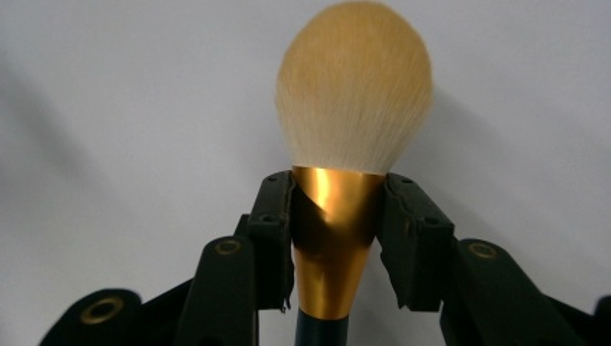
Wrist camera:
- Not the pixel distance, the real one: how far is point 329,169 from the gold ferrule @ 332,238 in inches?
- About 0.7 inches
